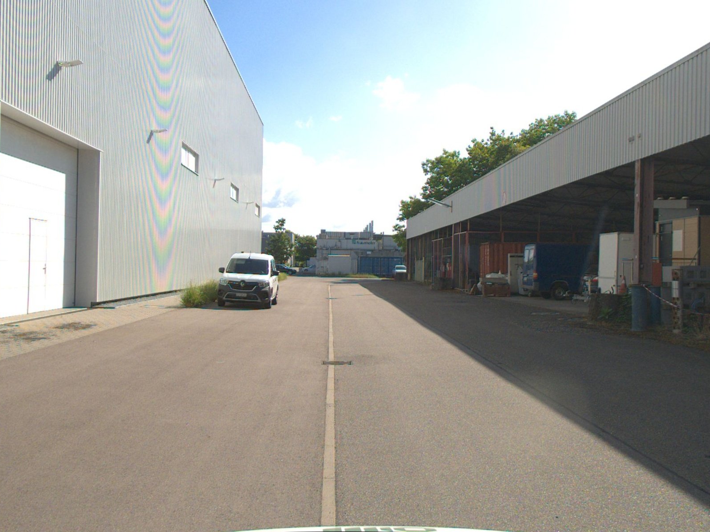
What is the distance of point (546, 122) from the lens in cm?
7897

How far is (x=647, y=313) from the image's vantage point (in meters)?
17.6

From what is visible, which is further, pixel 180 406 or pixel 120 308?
pixel 120 308

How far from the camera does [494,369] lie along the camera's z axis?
1056 cm

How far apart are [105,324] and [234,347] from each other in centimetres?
459

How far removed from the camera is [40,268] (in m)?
18.2

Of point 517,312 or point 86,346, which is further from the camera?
point 517,312

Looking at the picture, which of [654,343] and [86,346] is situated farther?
[654,343]

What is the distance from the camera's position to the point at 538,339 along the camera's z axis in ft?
47.3

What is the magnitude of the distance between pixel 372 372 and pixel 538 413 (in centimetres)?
356

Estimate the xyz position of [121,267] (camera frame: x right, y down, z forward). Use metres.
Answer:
(-7.58, 0.05, 23.09)

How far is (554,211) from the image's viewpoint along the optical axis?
158ft

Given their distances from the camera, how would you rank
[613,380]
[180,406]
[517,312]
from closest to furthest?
1. [180,406]
2. [613,380]
3. [517,312]

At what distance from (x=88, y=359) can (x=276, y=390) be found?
357cm

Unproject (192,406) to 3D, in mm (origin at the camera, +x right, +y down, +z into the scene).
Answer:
(-1746, 1442, 7695)

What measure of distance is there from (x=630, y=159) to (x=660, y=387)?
10.6 meters

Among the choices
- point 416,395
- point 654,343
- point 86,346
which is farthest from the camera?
point 654,343

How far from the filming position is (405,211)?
79402 millimetres

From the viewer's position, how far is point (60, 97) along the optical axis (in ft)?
57.9

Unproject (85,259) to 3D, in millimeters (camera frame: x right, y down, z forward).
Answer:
(-7858, -186, 20788)

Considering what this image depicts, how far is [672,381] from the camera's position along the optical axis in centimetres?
935

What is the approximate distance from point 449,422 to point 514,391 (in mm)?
1878

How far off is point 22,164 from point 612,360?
13863 millimetres
